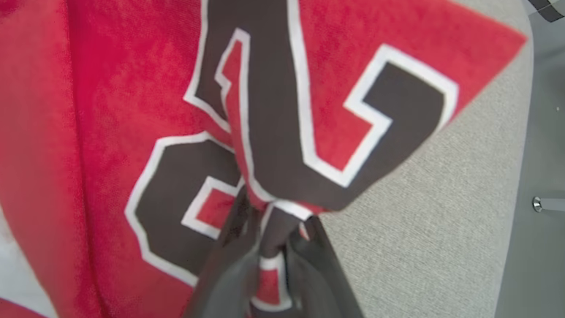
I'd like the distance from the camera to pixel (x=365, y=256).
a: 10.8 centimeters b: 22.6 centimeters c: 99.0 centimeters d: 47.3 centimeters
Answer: b
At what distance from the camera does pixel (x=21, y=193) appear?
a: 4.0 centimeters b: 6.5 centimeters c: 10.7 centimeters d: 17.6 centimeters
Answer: c
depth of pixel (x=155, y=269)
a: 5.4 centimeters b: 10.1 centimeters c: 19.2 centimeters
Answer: b
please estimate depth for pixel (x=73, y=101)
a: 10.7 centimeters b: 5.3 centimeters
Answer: a
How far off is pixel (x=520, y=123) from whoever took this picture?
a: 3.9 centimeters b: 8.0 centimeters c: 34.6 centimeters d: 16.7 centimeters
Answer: c
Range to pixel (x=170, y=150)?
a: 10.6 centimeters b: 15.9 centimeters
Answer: a
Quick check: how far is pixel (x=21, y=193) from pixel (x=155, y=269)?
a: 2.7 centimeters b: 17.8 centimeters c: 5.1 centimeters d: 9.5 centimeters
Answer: c
